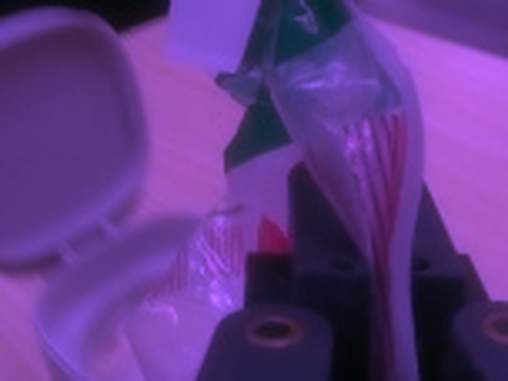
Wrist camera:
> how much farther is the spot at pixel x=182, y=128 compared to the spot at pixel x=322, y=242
44.1 cm
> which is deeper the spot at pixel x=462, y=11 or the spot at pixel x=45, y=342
the spot at pixel x=462, y=11
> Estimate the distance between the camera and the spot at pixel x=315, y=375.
6.5 cm
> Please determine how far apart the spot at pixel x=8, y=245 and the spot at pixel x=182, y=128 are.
29.4 cm
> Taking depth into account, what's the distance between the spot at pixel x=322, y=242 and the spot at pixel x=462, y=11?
211.3 cm
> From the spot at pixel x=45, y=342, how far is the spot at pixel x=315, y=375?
17.3 cm
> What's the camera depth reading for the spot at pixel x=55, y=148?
23.9 cm
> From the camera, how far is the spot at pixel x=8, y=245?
23.9 cm
